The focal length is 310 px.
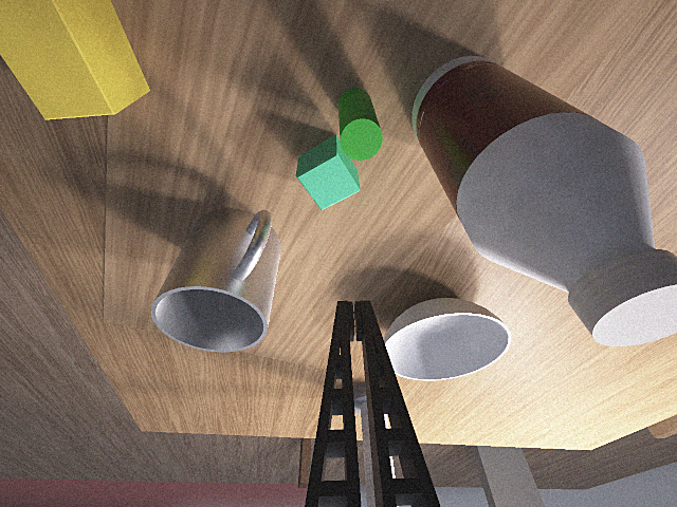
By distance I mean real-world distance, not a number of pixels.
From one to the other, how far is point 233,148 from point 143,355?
0.356 m

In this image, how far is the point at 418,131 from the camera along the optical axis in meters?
0.207

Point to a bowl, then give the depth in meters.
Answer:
(445, 339), 0.407 meters

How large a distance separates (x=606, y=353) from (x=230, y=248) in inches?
21.69

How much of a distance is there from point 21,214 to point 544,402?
0.796 metres

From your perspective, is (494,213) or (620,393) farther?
(620,393)

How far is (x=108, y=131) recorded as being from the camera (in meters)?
0.224

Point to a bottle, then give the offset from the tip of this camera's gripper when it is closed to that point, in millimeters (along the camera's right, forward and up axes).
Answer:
[549,195], offset (65, -32, 43)

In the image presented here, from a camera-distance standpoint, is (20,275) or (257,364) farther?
(20,275)

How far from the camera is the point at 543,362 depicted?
47.5 centimetres

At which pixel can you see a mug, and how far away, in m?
(218, 273), 0.216 m

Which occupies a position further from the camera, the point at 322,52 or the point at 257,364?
the point at 257,364

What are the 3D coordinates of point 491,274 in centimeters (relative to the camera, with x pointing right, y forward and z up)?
(16.6, 33.7, -2.2)

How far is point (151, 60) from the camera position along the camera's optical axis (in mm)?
195

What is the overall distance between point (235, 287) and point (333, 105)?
0.473ft

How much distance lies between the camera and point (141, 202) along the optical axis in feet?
0.869

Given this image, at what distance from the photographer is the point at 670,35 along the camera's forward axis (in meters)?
0.193

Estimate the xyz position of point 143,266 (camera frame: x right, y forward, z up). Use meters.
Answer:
(-0.199, 0.317, -0.014)

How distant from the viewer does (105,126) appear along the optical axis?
0.223 m

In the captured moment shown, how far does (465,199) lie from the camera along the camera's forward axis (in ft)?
0.438

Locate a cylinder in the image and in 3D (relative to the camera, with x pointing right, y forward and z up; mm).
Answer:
(359, 125), at (11, 167, 69)

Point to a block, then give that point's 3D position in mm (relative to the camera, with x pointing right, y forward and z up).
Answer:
[327,173], at (-8, 214, 55)
